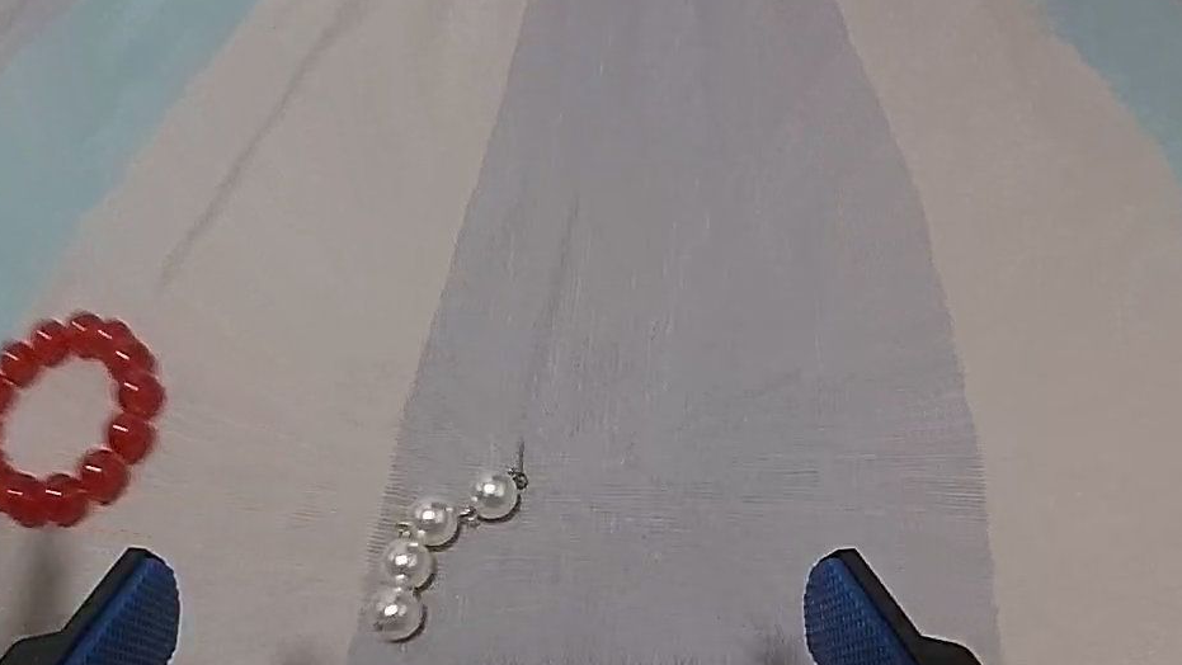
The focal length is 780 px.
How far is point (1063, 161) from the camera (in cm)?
24.3
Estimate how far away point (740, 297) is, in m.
0.214
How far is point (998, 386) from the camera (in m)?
0.187
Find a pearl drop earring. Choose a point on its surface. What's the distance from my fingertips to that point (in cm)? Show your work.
Where the fingertips would meet: at (508, 560), depth ≈ 12.9 cm
Pearl drop earring: at (432, 523), depth ≈ 17.4 cm
Ahead = object depth − fingertip depth = 17.4 − 12.9 = 4.5 cm
Right of the fingertips ≈ -1.7 cm
Down from the fingertips ≈ 0.4 cm
Total distance = √(ahead² + right² + down²) = √(4.5² + (-1.7)² + 0.4²) = 4.8 cm
